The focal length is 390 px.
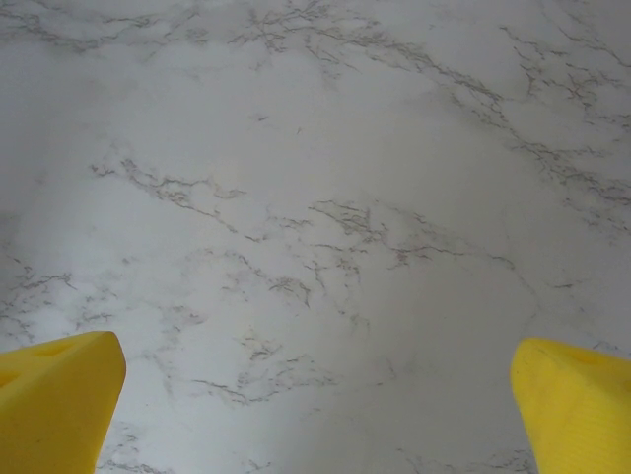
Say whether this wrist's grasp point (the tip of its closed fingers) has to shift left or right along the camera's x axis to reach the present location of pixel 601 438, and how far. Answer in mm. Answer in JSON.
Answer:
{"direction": "right", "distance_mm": 49}

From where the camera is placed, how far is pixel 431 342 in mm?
230

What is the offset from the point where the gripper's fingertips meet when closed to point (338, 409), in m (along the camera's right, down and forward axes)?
(0.013, 0.071, 0.127)

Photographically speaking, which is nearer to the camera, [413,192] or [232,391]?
[232,391]

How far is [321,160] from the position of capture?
24.5cm

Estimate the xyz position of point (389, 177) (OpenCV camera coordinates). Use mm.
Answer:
(48, -37, 245)

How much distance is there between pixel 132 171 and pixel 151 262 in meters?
0.059

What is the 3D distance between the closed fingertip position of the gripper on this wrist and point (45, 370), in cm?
5.7

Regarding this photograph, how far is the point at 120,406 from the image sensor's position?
0.218 metres

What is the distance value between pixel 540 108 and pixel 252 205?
203mm

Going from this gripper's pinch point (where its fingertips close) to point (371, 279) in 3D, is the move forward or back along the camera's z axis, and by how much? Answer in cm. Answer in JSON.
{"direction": "forward", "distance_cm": 14.0}

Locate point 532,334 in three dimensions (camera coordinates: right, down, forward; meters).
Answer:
(0.133, 0.060, 0.233)

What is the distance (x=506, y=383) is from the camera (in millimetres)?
228

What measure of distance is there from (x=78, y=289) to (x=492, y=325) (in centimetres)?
24.9

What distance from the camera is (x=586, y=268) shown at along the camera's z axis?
0.241 metres

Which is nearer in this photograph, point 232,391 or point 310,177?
point 232,391

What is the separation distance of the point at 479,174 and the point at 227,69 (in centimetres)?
17.8

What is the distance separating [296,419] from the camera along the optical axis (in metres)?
0.221

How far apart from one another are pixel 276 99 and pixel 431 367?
19.3 cm

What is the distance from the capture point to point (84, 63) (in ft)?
0.819

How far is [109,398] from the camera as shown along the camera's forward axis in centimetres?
9.1

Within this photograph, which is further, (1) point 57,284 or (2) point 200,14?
(2) point 200,14

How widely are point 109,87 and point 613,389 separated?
0.938 feet

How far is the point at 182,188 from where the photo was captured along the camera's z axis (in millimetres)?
239

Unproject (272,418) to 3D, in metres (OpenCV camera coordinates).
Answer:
(-0.024, 0.105, 0.220)
